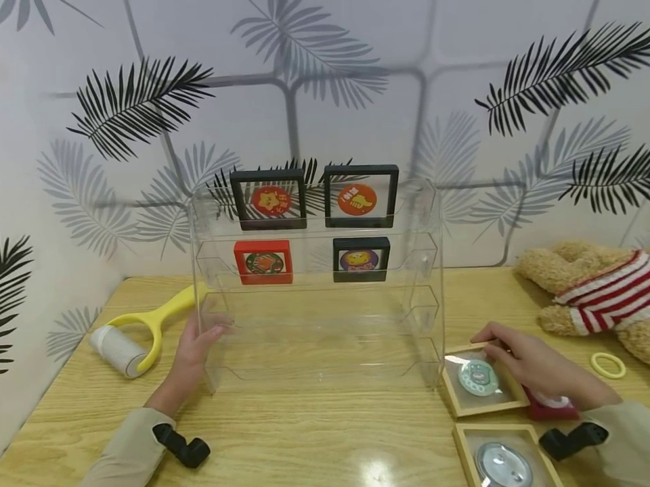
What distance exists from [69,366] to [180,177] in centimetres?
37.0

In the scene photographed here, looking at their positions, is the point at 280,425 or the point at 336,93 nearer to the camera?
the point at 280,425

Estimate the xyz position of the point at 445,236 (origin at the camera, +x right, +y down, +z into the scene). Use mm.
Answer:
(224, -14, 667)

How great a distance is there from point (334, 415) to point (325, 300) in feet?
0.725

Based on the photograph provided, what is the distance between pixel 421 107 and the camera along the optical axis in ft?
1.728

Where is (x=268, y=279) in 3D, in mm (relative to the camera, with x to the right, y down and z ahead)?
(-77, 55, 475)

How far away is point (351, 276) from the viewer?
1.546ft

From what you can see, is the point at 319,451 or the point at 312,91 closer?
the point at 319,451

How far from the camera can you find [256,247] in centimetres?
43.7

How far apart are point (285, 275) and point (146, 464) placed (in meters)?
0.275

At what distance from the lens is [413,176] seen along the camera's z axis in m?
0.590

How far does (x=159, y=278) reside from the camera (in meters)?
0.703

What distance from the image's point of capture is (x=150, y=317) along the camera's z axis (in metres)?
0.535

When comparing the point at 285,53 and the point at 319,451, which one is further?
the point at 285,53

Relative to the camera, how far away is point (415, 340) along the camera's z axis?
1.821 feet

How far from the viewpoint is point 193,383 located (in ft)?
1.409

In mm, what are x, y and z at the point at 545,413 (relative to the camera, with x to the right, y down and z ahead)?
(266, 228, 440)

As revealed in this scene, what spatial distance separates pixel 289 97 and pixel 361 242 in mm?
259

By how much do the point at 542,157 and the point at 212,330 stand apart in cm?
58.2

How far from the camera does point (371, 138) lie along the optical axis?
0.544 meters

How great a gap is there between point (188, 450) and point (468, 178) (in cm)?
58.3
